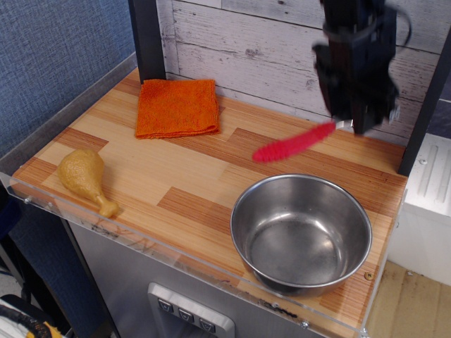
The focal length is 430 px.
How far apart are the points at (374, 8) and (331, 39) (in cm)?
3.7
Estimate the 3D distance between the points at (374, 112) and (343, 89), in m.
0.04
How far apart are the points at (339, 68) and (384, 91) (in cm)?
4.5
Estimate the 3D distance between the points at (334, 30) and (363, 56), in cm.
3.5
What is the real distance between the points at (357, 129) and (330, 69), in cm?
6.1
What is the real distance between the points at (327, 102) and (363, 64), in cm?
7.0
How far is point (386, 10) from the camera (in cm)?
33.3
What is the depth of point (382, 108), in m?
0.35
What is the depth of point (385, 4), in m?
0.34
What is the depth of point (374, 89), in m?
0.34
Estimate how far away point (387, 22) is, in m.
0.34
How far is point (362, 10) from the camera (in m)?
0.31
